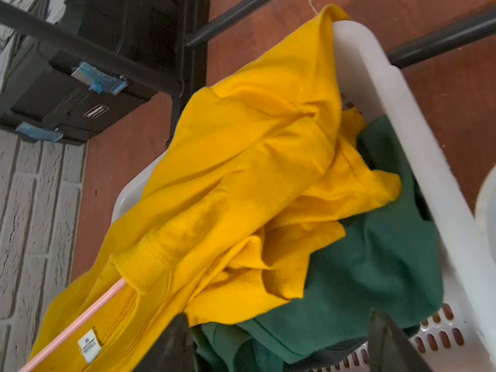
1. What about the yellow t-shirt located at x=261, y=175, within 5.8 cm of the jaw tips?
no
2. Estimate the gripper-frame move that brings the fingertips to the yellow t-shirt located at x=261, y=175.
1.5 cm left, 2.1 cm down, 11.4 cm forward
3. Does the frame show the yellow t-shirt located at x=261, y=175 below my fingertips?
no
